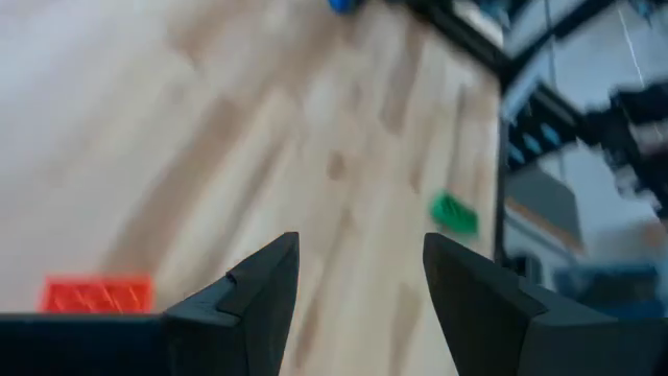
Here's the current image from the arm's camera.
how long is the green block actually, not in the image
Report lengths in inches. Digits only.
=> 2.6
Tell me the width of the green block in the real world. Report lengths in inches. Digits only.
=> 1.4
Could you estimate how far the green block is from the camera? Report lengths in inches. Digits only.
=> 16.7
